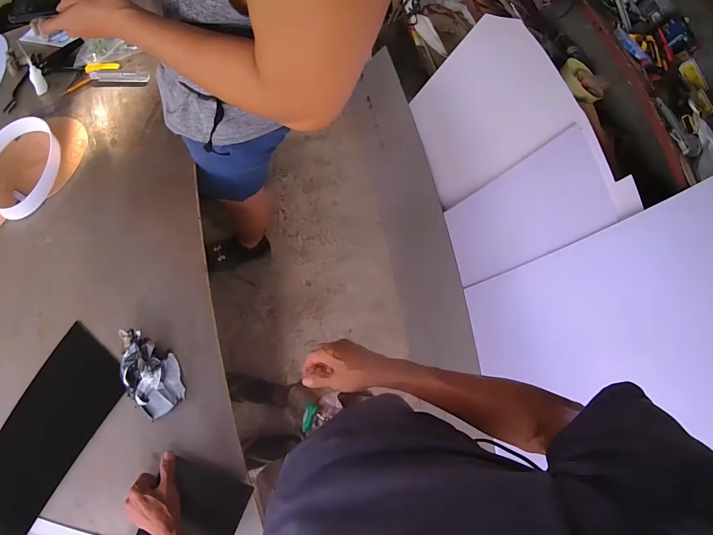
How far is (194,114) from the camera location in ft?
1.764

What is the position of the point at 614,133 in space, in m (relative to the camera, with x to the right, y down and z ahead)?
(0.824, -0.431, 1.014)

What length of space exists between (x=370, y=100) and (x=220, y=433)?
151.4 cm

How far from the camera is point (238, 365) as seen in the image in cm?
131.7

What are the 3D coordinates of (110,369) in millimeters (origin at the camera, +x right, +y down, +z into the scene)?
(-401, 164, 543)

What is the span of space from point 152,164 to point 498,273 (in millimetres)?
1010

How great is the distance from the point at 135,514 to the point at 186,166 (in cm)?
61.4

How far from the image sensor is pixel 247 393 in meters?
1.215

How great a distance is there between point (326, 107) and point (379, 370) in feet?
1.058

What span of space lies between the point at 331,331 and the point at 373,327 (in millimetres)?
163

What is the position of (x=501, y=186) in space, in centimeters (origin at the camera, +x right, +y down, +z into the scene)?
(44.0, -24.6, 113.3)

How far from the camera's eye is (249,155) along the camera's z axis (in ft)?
2.173

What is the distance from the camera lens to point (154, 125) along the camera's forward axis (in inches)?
26.96

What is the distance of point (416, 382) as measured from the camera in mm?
475

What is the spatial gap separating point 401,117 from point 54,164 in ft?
4.158

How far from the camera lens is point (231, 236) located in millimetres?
1387

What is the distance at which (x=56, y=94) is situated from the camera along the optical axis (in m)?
0.642

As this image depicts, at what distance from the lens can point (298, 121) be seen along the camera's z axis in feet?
1.251
